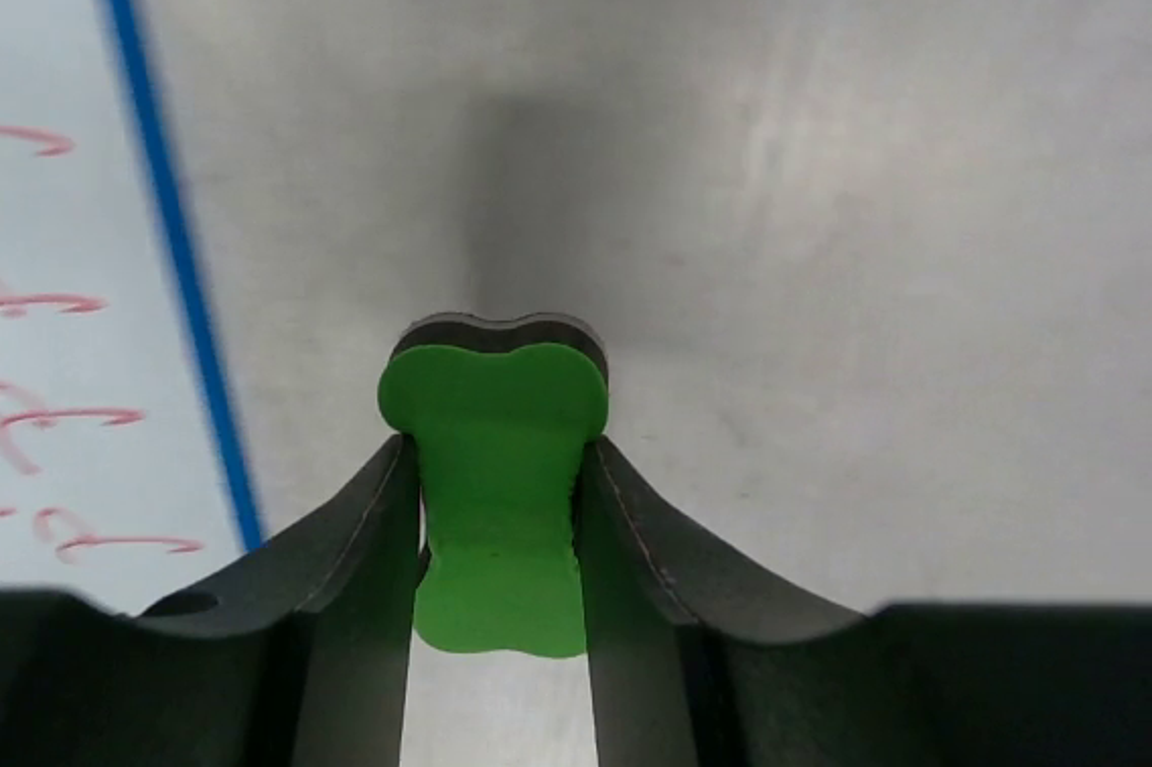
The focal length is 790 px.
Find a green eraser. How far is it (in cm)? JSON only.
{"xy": [499, 402], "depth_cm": 14.3}
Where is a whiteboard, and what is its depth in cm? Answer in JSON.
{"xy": [45, 433], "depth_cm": 21.4}
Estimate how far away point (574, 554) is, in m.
0.153
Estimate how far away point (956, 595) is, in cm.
19.6
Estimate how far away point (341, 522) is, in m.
0.099
